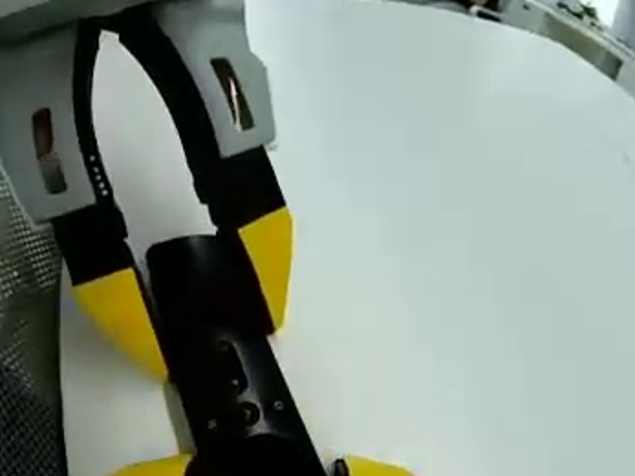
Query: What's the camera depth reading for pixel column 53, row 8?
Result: 7.5 cm
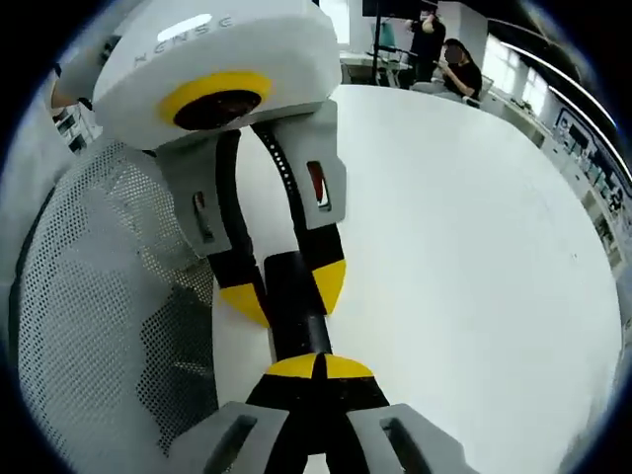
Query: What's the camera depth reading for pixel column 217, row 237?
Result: 10.8 cm
